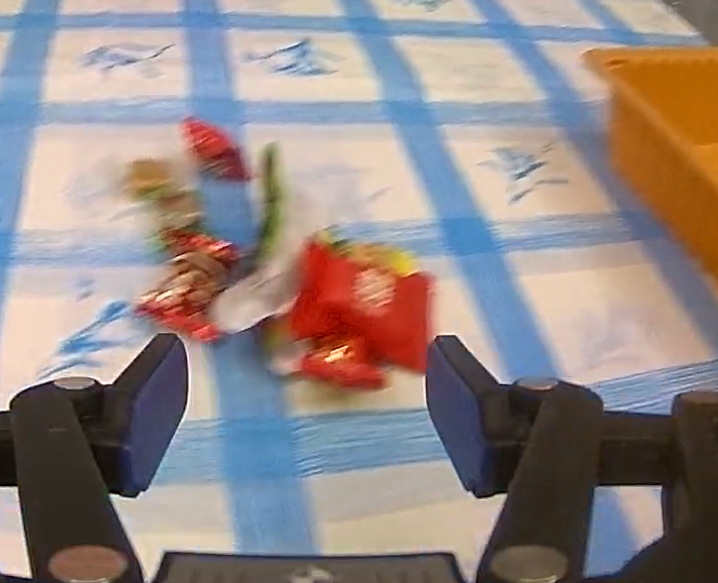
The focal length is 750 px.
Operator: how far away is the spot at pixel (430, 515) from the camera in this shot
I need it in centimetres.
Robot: 26.6 centimetres.
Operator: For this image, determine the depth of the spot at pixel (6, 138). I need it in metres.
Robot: 0.368 metres.
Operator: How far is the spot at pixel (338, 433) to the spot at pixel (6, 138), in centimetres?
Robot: 23.9 centimetres.
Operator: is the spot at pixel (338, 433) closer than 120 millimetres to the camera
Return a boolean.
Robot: False
